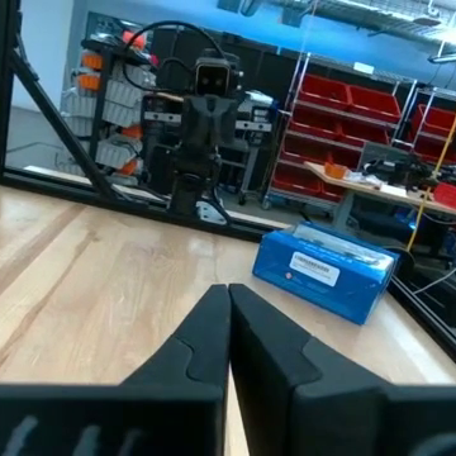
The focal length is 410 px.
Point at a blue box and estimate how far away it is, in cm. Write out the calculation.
Location: (326, 266)
Edges: (265, 237), (383, 292)
Size in the image = sqrt((383 - 265)^2 + (292 - 237)^2) = 130 px
Real size: about 16.6 cm
Distance = focal length * real size / size in the image = 410 * 16.6 / 130 = 52.4 cm
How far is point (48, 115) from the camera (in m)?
0.687
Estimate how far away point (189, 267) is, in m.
0.576
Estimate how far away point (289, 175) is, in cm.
379.7
